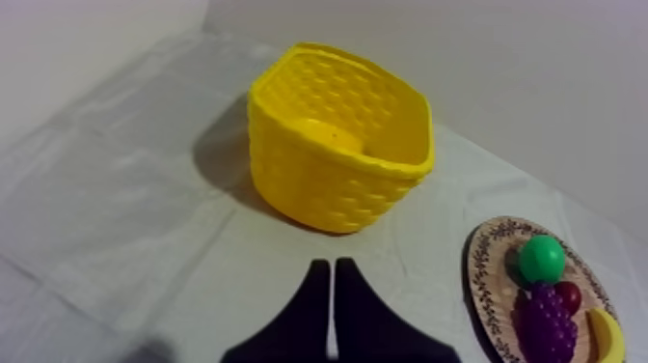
For a two-finger grasp, how wide is the yellow basket?
Answer:
Best guess: 0.179 meters.
At what distance from the camera does the banana appear?
Answer:
Roughly 0.359 meters.
